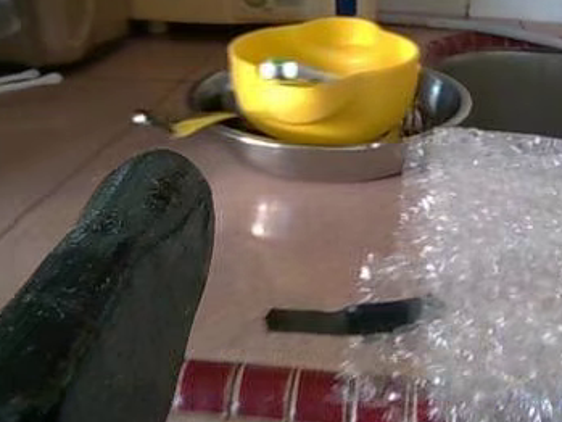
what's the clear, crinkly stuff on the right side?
It looks like a sheet of clear plastic wrap, possibly bubble wrap.
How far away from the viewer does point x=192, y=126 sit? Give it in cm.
33.4 cm
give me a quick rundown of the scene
A tiled counter has a yellow bowl sitting in a round metal basin near the back, with a sheet of clear crinkled plastic on the right. A small flat dark object lies near the front, close to a strip of dark red tiles. A large dark rounded shape, probably part of the gripper, fills the lower left.
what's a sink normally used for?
Washing dishes and hands
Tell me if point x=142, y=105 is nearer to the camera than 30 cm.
no
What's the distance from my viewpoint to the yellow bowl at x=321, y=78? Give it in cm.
32.1 cm
